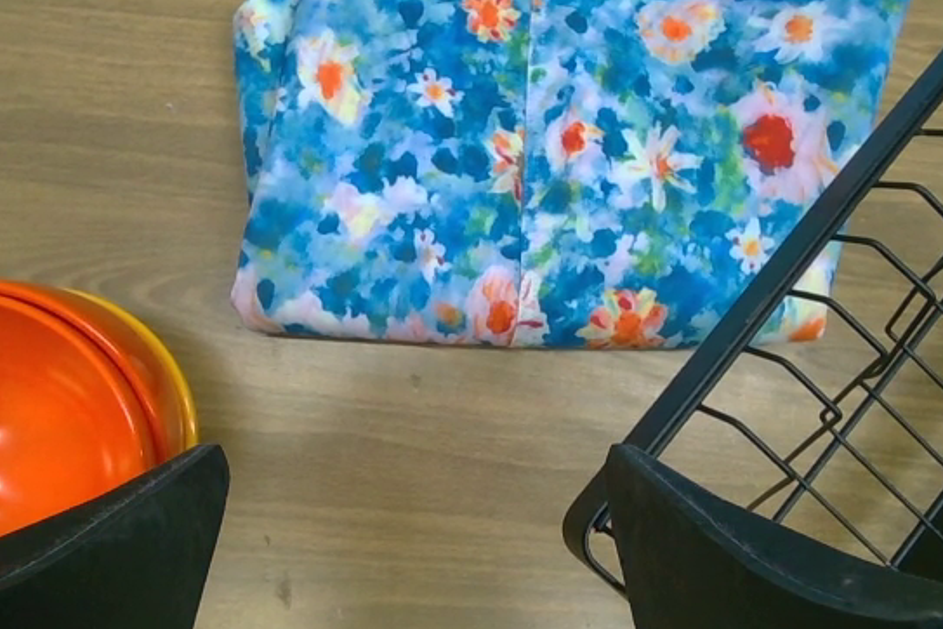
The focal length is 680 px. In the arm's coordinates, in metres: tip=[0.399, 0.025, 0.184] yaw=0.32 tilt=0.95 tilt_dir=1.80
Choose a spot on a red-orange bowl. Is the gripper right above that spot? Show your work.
Red-orange bowl: pixel (14, 423)
Going straight down, the gripper lands at: (383, 439)
Gap right in the image ≈ -0.124 m
Gap up in the image ≈ 0.007 m
Image right, in the arm's axes = (cos(yaw), sin(yaw)) = (cos(0.32), sin(0.32)) = (0.949, 0.315)
Image up, in the arm's axes = (-sin(yaw), cos(yaw)) = (-0.315, 0.949)
Move = gap right * image right + gap up * image up = -0.124 * (0.949, 0.315) + 0.007 * (-0.315, 0.949) = (-0.120, -0.032) m
Target = tip + move = (0.399, 0.025) + (-0.120, -0.032) = (0.279, -0.007) m
Length of the move = sqrt((-0.120)^2 + (-0.032)^2) = 0.124 m
Lined up (within 0.02 m)? 0.124 >= 0.02, so no
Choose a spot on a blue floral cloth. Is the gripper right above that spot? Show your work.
Blue floral cloth: pixel (513, 148)
Going straight down, the gripper lands at: (383, 439)
Gap right in the image ≈ 0.053 m
Gap up in the image ≈ 0.122 m
Image right, in the arm's axes = (cos(yaw), sin(yaw)) = (cos(0.32), sin(0.32)) = (0.949, 0.315)
Image up, in the arm's axes = (-sin(yaw), cos(yaw)) = (-0.315, 0.949)
Move = gap right * image right + gap up * image up = 0.053 * (0.949, 0.315) + 0.122 * (-0.315, 0.949) = (0.012, 0.132) m
Target = tip + move = (0.399, 0.025) + (0.012, 0.132) = (0.411, 0.157) m
Length of the move = sqrt(0.012^2 + 0.132^2) = 0.133 m
Lined up (within 0.02 m)? 0.133 >= 0.02, so no
